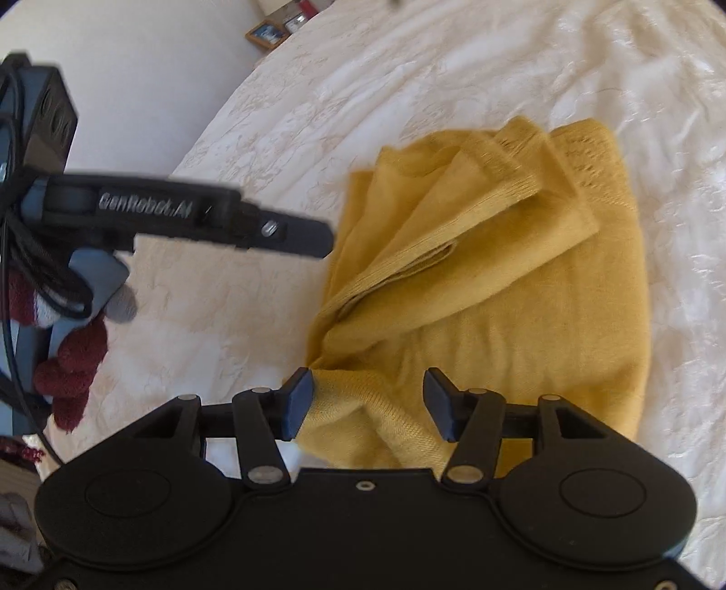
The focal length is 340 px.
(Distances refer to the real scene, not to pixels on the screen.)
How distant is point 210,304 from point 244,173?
0.21 meters

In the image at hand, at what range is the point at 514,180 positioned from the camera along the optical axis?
15.0 cm

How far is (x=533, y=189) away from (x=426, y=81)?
0.25 meters

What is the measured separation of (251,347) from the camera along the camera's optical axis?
25.8cm

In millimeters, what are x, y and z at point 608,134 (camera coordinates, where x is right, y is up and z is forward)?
(153, 103, 156)

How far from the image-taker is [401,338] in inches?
7.41

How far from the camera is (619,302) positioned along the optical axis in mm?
127

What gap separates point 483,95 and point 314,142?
201 millimetres

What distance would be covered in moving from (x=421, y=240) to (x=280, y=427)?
0.11 meters

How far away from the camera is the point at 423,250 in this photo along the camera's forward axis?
0.17 m

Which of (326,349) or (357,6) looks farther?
(357,6)

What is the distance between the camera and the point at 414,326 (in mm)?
175

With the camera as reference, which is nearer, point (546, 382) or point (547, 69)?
point (546, 382)

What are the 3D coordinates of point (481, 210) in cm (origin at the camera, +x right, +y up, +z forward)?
(5.5, 4.2, 15.6)

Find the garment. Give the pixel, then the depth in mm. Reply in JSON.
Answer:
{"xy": [521, 295], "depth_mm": 152}

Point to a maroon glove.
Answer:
(68, 363)

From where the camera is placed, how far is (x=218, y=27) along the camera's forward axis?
3.675 ft

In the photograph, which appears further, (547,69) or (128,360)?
(128,360)

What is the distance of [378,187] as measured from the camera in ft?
0.77
